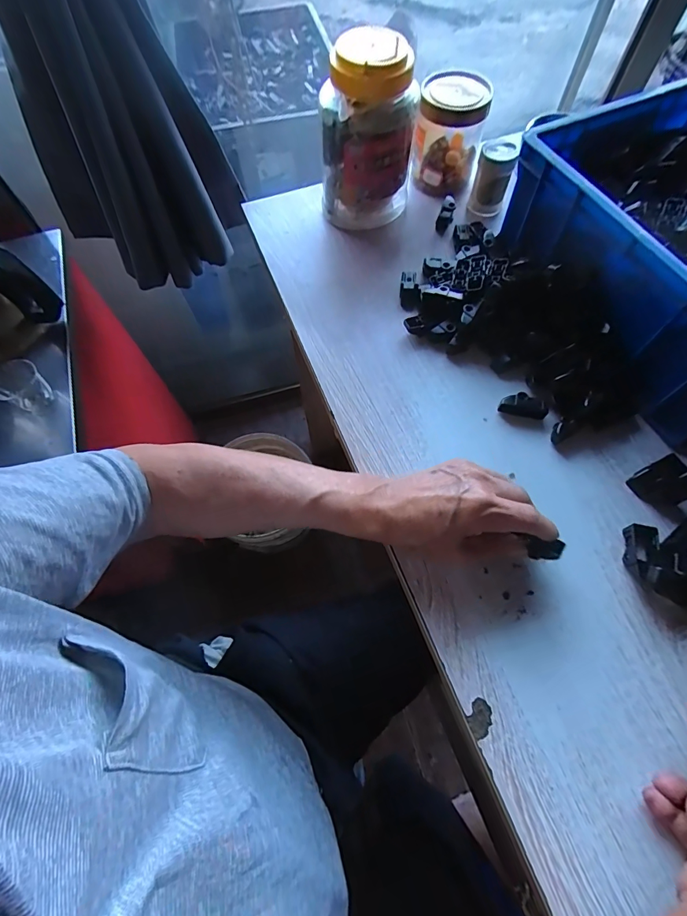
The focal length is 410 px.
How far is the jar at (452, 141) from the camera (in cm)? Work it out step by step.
Opposite edges: (460, 70), (439, 197)
Actual size: about 16.7 cm
Apparent size = sqrt((460 - 439)^2 + (197 - 70)^2) = 129 px
Depth = focal length * actual size / apparent size = 410 * 16.7 / 129 = 53.1 cm
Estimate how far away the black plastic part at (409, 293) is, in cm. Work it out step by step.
Opposite edges: (409, 271), (409, 311)
Actual size: about 4.7 cm
Apparent size = 311 - 271 = 40 px
Depth = focal length * actual size / apparent size = 410 * 4.7 / 40 = 48.2 cm
